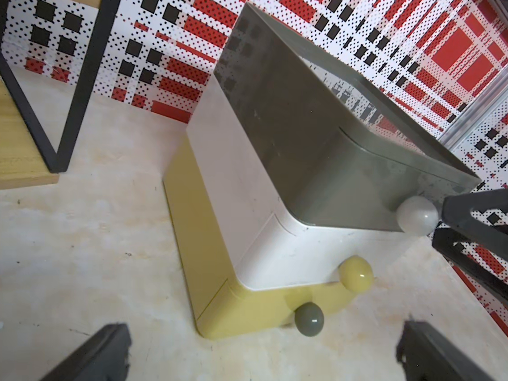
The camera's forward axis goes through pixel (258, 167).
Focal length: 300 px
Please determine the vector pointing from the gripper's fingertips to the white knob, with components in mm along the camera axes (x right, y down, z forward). 110, -20, 124
